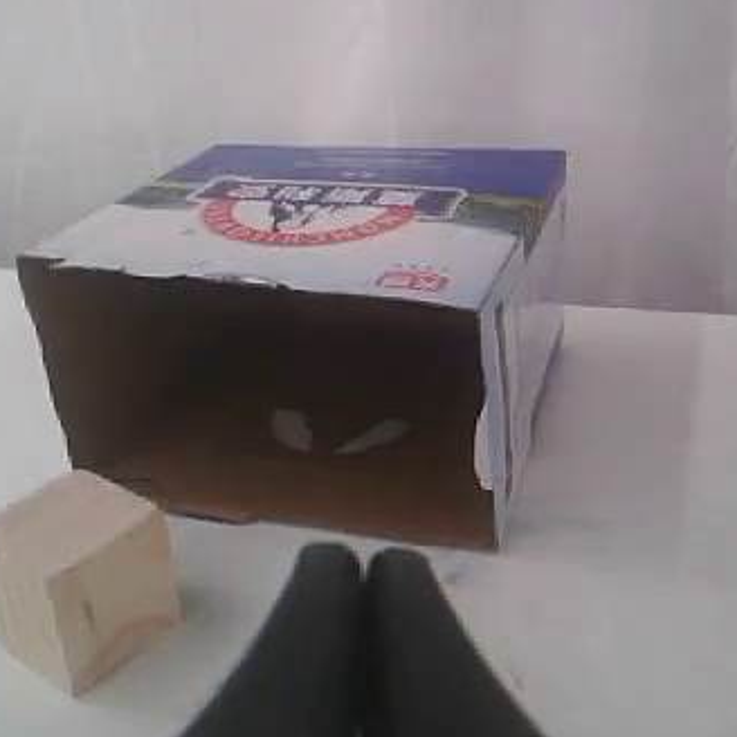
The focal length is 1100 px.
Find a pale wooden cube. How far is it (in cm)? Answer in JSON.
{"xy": [68, 562], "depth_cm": 45.4}
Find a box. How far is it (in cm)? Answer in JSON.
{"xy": [308, 338], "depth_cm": 74.0}
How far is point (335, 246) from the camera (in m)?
0.550
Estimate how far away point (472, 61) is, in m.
0.789
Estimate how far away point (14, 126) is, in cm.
94.4
